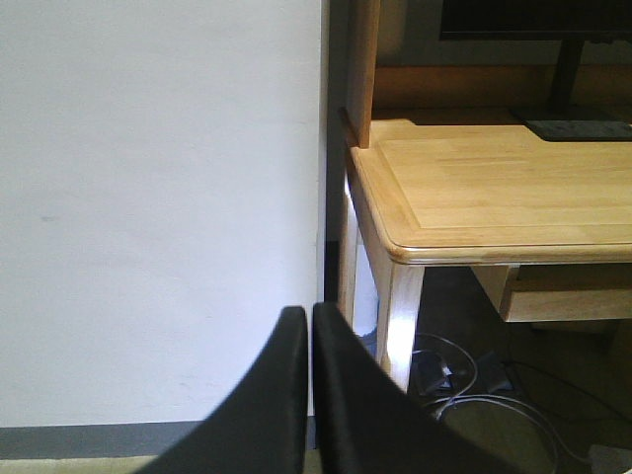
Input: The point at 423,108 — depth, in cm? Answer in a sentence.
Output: The point at 423,108 appears at a camera distance of 97.3 centimeters.
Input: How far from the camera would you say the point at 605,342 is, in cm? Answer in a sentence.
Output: The point at 605,342 lies at roughly 132.5 centimeters from the camera.
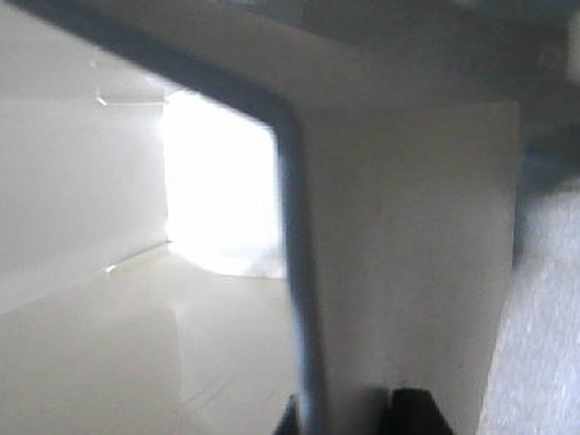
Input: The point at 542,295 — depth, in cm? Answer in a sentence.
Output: The point at 542,295 appears at a camera distance of 92.9 centimeters.
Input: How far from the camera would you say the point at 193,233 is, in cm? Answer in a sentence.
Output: The point at 193,233 lies at roughly 61.2 centimeters from the camera.
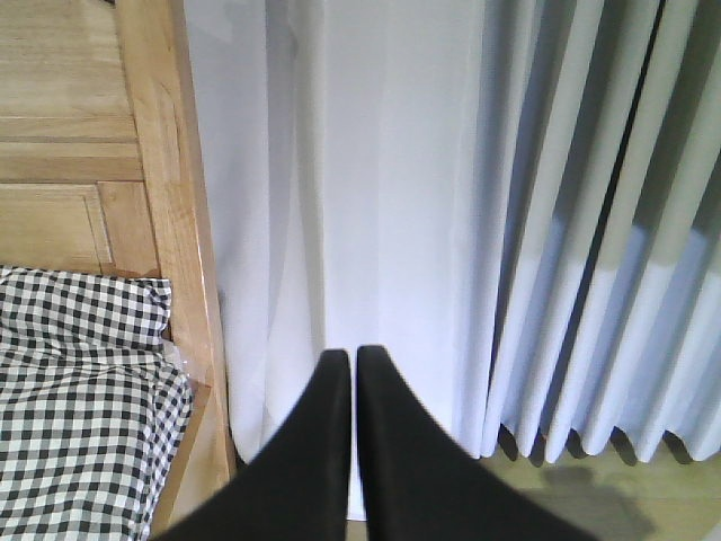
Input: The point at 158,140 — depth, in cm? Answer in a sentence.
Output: The point at 158,140 appears at a camera distance of 68.4 centimeters.
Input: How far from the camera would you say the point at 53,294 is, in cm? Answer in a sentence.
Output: The point at 53,294 lies at roughly 74.1 centimeters from the camera.
